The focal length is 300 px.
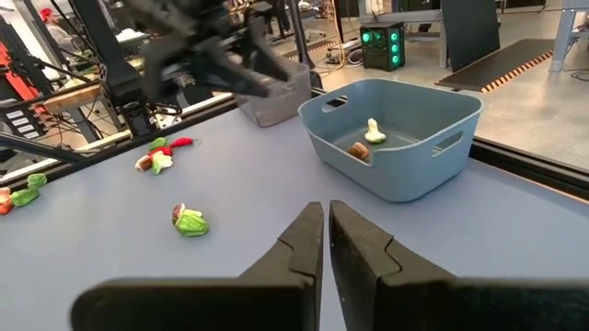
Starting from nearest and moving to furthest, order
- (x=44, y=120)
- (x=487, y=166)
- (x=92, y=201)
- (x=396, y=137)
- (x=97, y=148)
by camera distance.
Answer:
(x=487, y=166) → (x=396, y=137) → (x=92, y=201) → (x=97, y=148) → (x=44, y=120)

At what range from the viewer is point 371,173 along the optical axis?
12.92 inches

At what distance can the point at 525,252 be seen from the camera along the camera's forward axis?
0.820ft

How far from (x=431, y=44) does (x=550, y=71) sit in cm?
177.5

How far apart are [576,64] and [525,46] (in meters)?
0.848

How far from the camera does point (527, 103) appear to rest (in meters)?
2.398

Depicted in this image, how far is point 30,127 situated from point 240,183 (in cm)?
208.3

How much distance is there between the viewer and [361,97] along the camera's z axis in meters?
0.469

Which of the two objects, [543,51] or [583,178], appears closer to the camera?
[583,178]

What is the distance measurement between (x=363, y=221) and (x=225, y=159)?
1.523 ft

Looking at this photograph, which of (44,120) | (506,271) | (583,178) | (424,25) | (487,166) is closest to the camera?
(506,271)

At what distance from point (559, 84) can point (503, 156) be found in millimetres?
3098

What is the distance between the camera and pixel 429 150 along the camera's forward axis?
0.952 ft

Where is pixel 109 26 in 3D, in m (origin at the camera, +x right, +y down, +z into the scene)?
(-0.346, -0.263, 0.556)

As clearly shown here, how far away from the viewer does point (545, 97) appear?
2407 millimetres

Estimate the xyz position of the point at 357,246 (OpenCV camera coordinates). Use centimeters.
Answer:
(1.5, 1.9, 6.9)

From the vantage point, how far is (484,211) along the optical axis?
0.298m

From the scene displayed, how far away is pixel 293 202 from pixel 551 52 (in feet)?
13.639

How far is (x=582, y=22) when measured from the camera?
2.871 m

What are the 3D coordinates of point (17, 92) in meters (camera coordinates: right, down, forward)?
(-1.705, -0.450, 1.819)

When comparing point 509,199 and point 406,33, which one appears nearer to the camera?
point 509,199

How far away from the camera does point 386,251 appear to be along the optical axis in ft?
0.218
